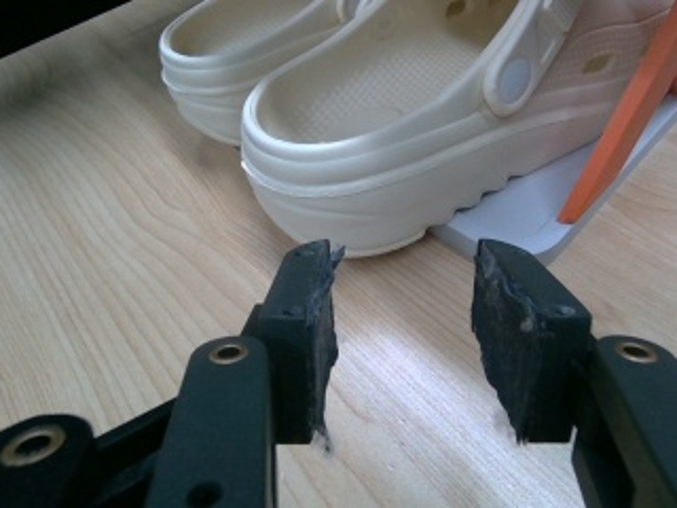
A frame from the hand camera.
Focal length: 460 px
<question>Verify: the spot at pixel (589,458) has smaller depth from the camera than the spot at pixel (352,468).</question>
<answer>yep</answer>
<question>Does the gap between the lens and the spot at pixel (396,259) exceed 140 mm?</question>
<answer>yep</answer>
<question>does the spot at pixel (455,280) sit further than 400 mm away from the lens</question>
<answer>nope</answer>
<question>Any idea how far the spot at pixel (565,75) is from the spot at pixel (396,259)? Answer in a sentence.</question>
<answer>The distance is about 102 mm.</answer>
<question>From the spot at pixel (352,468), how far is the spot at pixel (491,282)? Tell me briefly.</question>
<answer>Close to 95 mm.</answer>
